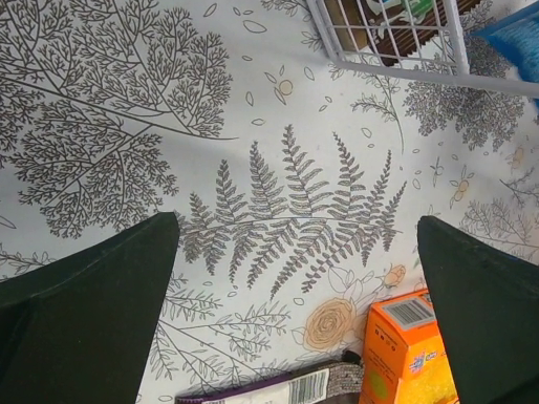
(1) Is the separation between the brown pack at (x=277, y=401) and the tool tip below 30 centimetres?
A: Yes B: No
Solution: A
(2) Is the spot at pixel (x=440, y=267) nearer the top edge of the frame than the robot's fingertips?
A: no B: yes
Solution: A
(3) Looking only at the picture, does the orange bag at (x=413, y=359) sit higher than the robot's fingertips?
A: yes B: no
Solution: B
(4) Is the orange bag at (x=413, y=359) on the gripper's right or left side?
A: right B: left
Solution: A
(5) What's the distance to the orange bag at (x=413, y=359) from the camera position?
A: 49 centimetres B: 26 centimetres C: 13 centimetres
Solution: B
